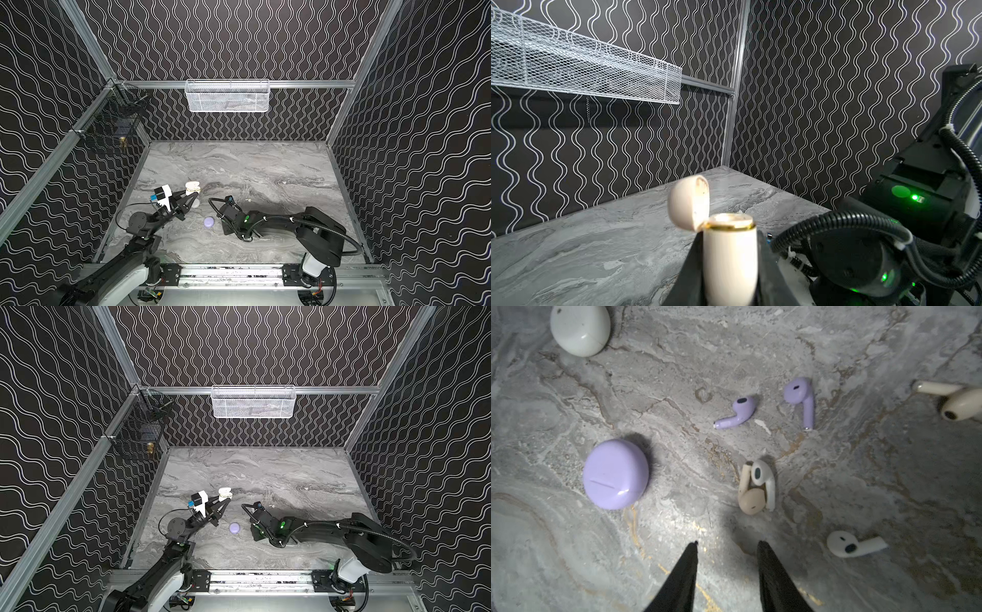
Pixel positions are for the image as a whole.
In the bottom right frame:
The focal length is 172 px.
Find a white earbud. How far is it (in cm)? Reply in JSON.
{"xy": [763, 478], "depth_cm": 10.9}
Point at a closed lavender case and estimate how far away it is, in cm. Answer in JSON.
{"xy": [616, 475], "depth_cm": 12.1}
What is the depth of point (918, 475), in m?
0.102
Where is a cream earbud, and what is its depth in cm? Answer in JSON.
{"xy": [752, 500], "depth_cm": 11.7}
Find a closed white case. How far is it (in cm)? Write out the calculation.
Position in the image: (580, 328)
Edges: (551, 331), (610, 331)
Span in the image = 610 - 551 = 59 px
Real span ~ 4.7 cm
Depth = focal length * real span / span in the image = 172 * 4.7 / 59 = 13.7 cm
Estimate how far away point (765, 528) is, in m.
0.118
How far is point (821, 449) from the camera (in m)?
0.114
